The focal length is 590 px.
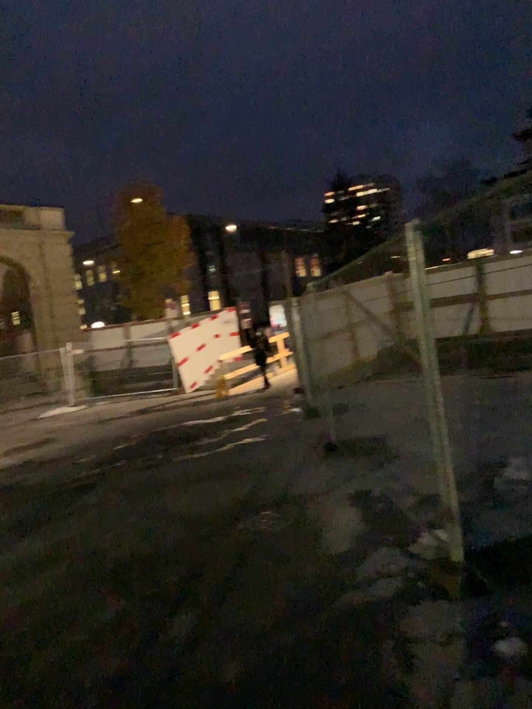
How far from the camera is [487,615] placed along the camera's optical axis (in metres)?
2.83

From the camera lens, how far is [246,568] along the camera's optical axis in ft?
12.7

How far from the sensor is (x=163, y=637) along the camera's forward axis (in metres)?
3.08

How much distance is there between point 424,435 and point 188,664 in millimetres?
1908

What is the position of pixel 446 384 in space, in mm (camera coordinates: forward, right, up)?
(3123, 961, -203)

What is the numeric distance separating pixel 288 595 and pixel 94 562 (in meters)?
1.69

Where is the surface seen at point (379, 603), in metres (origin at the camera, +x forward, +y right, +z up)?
(3.11, 0.61, -1.36)

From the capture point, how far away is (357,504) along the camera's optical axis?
473cm

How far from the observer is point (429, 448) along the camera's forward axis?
3.49 meters

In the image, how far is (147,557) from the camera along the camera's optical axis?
430cm

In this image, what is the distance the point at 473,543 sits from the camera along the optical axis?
122 inches

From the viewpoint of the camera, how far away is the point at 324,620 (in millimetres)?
2998

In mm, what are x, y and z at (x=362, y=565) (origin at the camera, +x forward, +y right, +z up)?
(3611, 602, -1338)

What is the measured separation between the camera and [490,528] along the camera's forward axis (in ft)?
9.20
